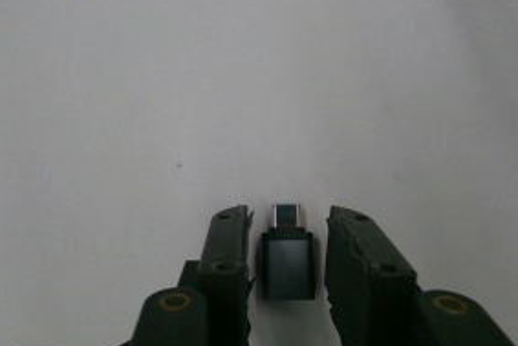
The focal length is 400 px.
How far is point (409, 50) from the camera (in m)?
0.123
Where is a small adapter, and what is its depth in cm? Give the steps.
Location: (284, 255)
Edges: (286, 205), (286, 299)
Size in the image = 299 - 205 = 94 px
Real size ≈ 2.6 cm
Depth = focal length * real size / size in the image = 400 * 2.6 / 94 = 11.1 cm
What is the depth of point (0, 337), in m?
0.115
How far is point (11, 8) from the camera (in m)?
0.130
